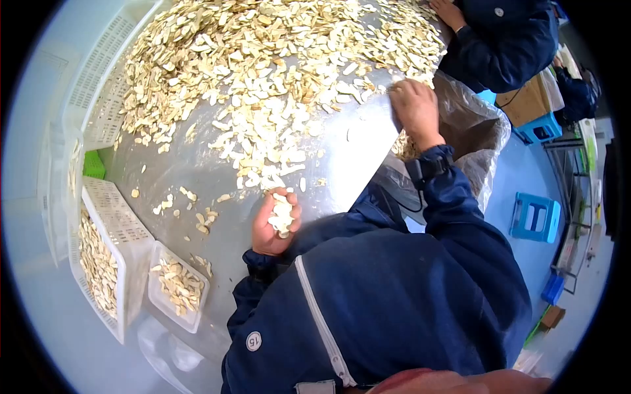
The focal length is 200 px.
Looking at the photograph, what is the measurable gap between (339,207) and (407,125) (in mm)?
230

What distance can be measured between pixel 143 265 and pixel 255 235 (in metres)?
0.394

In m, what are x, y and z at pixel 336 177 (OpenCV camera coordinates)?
(0.056, -0.027, 0.421)

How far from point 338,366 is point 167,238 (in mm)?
528

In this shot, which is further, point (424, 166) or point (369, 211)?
point (369, 211)

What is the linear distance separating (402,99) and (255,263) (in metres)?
0.459

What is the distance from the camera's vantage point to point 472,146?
2.251 feet

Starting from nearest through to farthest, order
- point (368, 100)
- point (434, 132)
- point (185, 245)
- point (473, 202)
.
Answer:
point (473, 202) < point (434, 132) < point (368, 100) < point (185, 245)

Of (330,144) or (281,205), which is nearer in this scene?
(281,205)

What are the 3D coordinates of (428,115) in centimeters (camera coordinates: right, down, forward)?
(24.6, -15.6, 34.8)

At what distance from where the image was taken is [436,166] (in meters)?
0.340

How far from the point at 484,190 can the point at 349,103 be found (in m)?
0.469

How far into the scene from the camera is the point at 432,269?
16.7 cm

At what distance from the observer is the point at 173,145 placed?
0.429 metres

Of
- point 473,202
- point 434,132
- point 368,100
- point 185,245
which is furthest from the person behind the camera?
point 185,245

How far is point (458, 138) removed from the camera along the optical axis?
0.715 m

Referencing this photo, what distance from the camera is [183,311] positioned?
0.447 meters

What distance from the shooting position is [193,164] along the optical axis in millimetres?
432

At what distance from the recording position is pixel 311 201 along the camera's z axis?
0.423 metres

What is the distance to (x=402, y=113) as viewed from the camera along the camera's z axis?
37.3 centimetres

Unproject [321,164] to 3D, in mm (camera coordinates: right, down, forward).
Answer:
(23, -54, 420)

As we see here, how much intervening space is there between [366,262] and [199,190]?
402 millimetres
